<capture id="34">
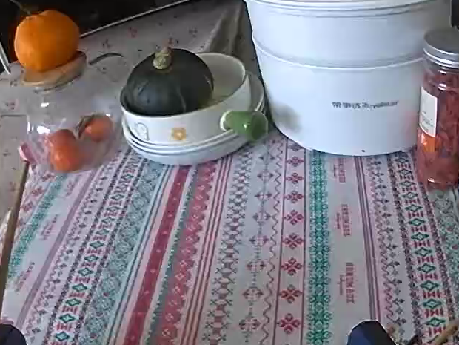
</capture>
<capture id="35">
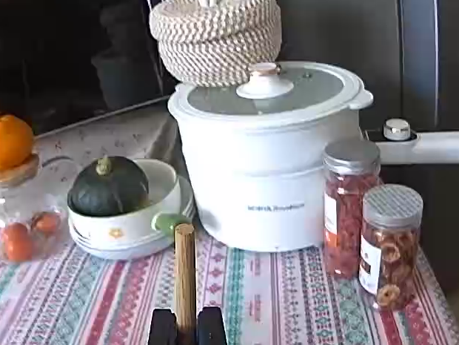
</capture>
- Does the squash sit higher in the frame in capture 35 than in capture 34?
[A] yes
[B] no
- [B]
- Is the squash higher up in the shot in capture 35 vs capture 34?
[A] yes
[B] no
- [B]
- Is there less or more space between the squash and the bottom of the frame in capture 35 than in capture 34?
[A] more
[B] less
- [B]
